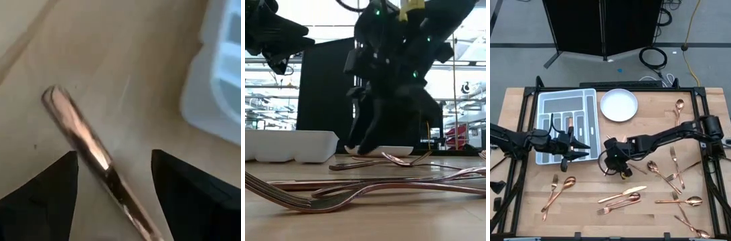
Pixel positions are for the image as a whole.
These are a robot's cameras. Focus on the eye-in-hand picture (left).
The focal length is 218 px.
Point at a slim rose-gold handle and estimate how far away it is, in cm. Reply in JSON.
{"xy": [77, 136], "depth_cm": 13.1}
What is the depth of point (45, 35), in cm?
14.2
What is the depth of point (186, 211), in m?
0.072
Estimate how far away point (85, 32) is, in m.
0.148
